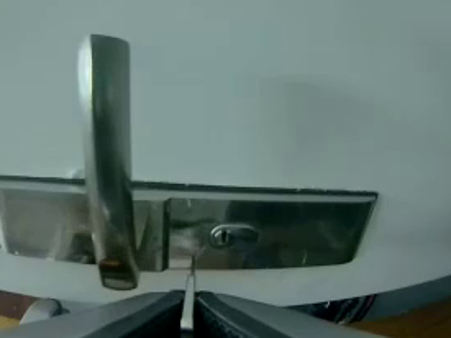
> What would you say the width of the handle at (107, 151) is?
0.020 m.
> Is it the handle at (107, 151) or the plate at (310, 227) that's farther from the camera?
The plate.
